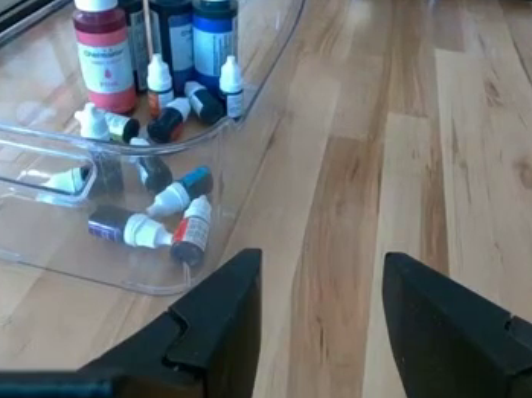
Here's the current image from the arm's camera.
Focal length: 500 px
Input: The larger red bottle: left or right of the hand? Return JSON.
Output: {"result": "left"}
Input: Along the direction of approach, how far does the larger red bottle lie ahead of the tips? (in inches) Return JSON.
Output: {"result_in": 10}
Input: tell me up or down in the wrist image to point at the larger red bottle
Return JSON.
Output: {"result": "up"}
